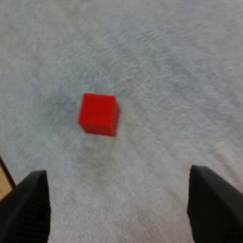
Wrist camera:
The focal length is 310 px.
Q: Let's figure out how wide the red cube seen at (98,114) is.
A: 1.9 in
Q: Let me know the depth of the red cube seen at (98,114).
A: 14.3 in
